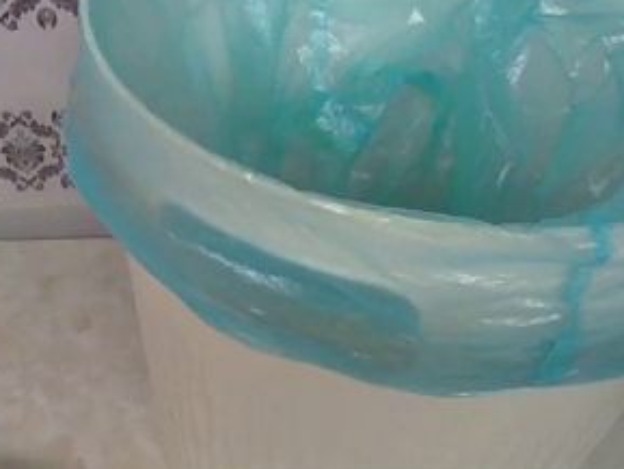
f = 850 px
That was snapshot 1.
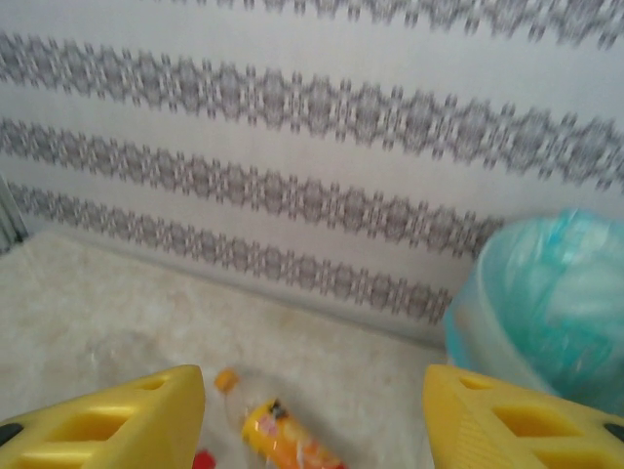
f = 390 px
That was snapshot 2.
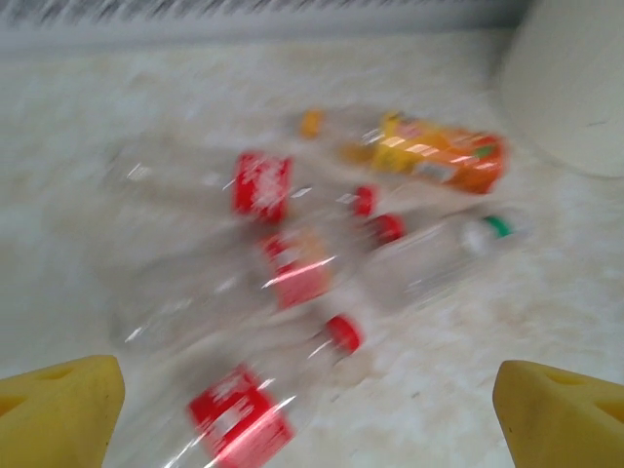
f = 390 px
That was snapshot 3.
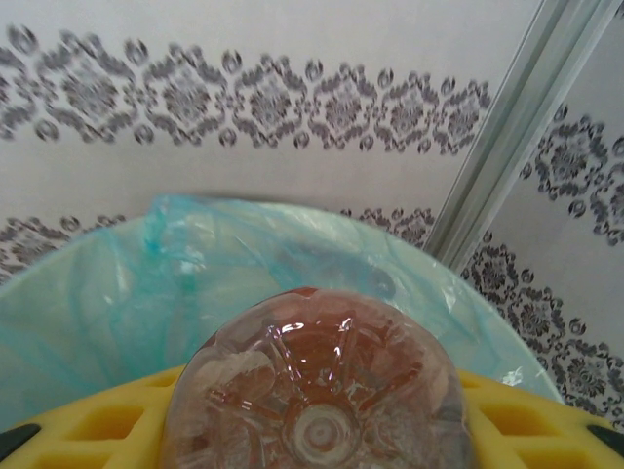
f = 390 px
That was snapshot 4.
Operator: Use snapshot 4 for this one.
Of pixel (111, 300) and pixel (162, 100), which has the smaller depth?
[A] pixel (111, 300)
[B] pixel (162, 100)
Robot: A
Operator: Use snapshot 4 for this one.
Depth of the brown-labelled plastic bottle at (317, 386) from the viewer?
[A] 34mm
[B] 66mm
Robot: B
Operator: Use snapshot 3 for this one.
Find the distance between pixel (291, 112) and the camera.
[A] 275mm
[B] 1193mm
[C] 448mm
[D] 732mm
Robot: C
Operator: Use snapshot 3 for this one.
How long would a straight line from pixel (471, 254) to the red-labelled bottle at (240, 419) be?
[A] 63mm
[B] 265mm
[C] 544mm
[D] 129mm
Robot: B
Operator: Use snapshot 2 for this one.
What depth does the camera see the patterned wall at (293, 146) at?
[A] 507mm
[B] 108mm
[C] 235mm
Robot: A
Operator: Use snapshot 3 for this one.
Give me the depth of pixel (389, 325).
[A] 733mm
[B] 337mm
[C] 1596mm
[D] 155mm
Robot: B
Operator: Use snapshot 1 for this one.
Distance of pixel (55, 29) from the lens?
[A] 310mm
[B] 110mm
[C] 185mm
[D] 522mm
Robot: D
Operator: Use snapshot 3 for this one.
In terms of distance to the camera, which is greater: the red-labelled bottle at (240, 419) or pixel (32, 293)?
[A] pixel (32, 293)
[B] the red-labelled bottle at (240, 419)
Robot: A
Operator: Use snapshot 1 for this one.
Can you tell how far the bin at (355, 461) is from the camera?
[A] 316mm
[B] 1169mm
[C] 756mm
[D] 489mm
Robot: A
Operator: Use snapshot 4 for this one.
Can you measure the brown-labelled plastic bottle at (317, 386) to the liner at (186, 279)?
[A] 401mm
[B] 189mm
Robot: B
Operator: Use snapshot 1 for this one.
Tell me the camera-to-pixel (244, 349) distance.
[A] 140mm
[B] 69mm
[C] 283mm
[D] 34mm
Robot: C
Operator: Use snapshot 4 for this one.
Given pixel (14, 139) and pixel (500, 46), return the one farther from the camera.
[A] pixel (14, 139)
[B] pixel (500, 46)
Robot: B
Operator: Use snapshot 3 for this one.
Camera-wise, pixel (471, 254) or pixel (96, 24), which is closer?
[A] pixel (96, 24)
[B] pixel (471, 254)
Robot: B
